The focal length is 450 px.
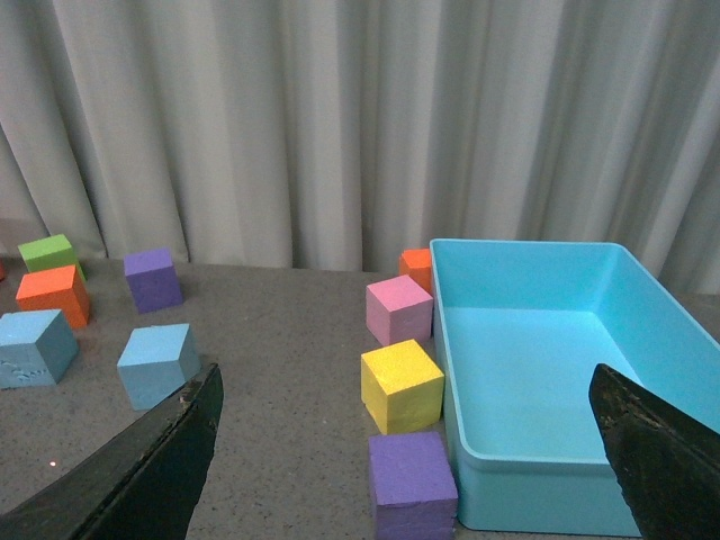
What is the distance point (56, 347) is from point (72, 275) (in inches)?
4.84

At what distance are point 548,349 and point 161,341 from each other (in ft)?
1.433

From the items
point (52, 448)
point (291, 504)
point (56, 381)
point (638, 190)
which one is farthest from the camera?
point (638, 190)

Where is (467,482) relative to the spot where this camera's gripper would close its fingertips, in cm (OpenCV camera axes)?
(6.9, 12.6, 22.0)

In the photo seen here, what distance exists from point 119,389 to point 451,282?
1.374 feet

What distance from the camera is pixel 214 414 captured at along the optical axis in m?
0.095

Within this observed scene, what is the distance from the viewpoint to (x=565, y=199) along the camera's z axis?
0.677m

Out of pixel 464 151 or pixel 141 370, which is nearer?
pixel 141 370

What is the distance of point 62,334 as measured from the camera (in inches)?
20.13

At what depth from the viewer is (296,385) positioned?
48.8 cm

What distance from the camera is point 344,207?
2.153 feet

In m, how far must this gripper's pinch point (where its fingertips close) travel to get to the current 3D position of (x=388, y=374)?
0.321

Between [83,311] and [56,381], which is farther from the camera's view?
[83,311]

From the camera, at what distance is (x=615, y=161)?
593 mm

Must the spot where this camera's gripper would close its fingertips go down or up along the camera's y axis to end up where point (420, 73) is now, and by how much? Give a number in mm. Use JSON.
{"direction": "up", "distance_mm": 285}

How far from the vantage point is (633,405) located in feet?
0.279

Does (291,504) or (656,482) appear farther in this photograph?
(291,504)

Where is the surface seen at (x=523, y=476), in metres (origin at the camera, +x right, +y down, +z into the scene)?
(0.111, 0.137, 0.302)

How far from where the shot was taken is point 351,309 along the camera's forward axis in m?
0.610

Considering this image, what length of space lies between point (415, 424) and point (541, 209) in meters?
0.421

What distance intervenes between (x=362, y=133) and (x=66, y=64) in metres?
0.407

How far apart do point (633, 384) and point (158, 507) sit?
92 millimetres

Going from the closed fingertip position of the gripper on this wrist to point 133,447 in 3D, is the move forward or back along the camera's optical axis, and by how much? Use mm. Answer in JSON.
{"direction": "back", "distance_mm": 28}

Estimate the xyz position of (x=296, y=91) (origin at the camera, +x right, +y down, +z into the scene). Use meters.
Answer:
(-0.087, -0.249, 0.604)

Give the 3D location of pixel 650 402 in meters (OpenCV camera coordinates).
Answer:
(0.055, 0.024, 0.084)

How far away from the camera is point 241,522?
359 mm

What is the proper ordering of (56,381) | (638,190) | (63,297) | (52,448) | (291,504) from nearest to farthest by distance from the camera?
(291,504), (52,448), (56,381), (63,297), (638,190)
